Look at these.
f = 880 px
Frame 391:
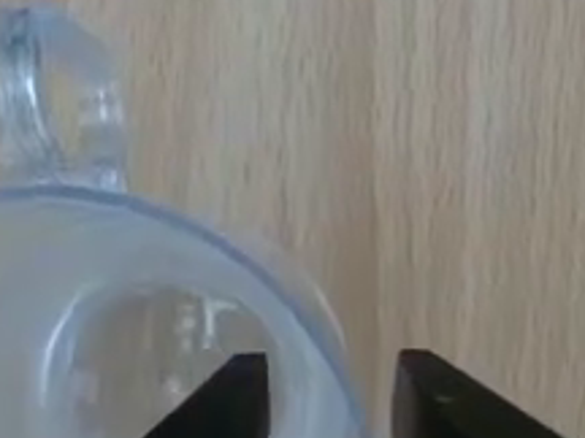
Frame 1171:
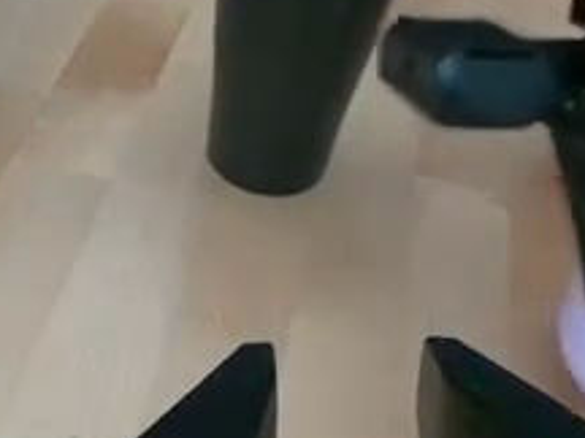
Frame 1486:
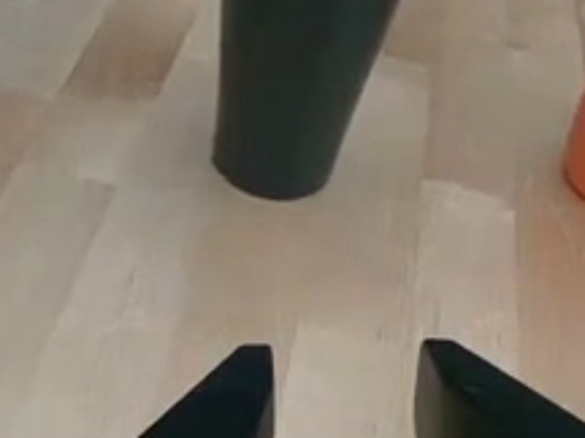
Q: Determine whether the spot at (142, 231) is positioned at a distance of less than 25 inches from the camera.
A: yes
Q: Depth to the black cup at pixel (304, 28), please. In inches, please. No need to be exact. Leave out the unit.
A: 14
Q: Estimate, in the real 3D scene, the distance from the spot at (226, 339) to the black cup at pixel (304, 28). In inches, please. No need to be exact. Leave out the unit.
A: 5
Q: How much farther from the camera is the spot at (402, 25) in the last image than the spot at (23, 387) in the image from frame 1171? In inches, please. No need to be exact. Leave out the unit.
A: 9
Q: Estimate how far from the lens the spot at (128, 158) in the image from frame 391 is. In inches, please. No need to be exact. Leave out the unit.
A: 7
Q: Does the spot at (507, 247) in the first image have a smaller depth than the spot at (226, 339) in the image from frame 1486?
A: yes
